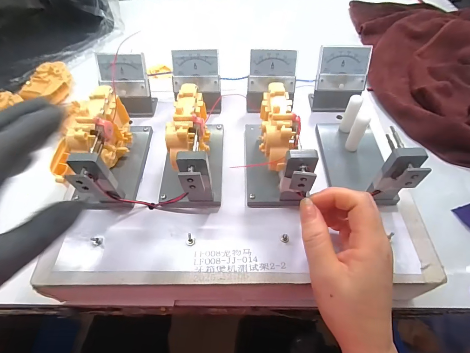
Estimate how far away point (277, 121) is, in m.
0.271
